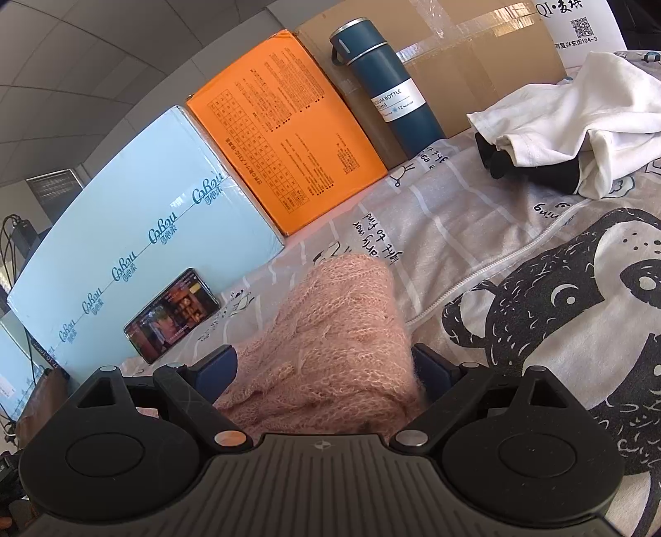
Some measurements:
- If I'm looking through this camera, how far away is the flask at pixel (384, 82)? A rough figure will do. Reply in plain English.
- The flask at pixel (384, 82) appears at a camera distance of 332 millimeters.
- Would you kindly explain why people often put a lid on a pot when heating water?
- A lid traps heat and steam, so the water boils sooner.
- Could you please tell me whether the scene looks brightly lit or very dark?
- Fairly brightly lit
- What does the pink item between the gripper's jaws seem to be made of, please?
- Fuzzy knitted yarn
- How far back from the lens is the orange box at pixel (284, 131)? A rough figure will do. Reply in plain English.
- The z-distance from the camera to the orange box at pixel (284, 131) is 431 millimeters.
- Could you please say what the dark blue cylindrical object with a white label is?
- An insulated bottle
